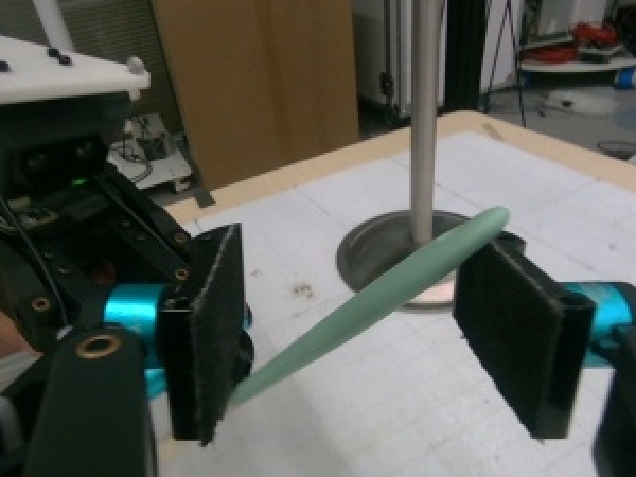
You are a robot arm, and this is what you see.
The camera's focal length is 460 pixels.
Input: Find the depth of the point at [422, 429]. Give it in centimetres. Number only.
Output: 27
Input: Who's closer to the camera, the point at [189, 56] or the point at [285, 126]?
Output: point at [189, 56]
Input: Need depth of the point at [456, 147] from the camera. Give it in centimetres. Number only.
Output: 60
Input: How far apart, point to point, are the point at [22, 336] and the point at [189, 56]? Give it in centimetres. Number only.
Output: 155
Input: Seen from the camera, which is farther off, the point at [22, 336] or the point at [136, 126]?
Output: point at [136, 126]
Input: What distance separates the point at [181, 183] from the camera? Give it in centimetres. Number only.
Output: 194
